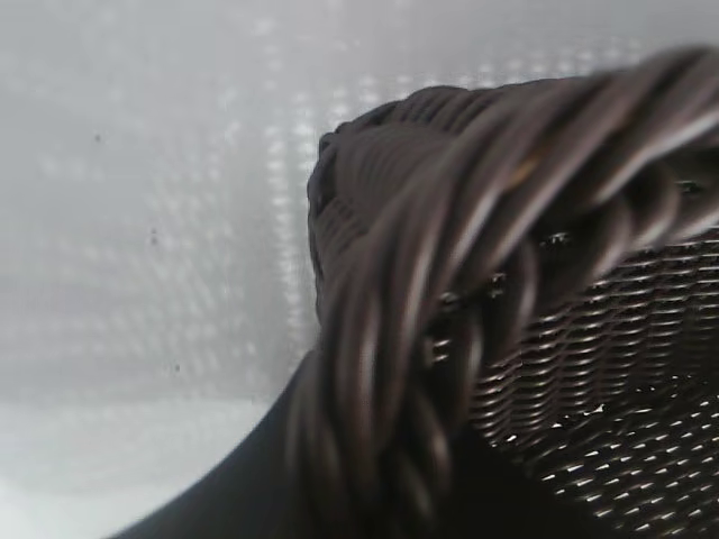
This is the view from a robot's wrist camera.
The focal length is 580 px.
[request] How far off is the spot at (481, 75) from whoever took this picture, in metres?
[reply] about 0.202 m
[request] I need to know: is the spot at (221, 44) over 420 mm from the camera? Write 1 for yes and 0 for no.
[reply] 0
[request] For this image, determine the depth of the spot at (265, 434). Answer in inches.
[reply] about 3.2 in
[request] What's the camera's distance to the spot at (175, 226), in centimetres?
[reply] about 18.5 cm
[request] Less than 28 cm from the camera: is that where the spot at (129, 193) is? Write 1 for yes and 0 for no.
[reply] 1
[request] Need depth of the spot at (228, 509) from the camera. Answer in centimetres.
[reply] about 6.1 cm
